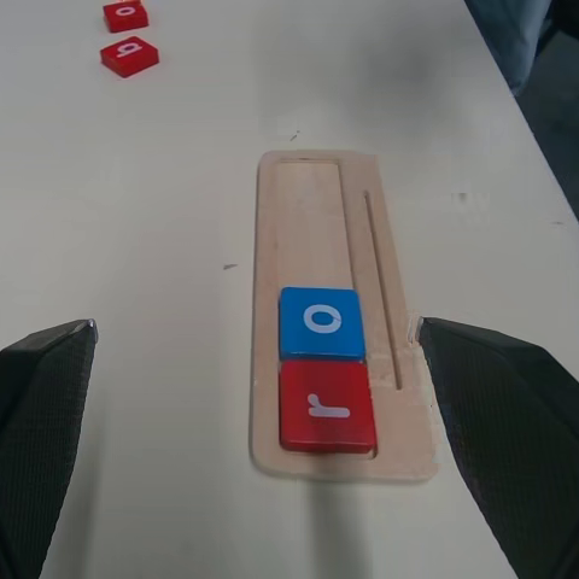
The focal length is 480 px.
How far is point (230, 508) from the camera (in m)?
0.15
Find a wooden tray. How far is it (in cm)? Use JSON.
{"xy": [322, 220], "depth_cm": 22.4}
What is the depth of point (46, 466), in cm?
7.6
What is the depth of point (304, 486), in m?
0.15
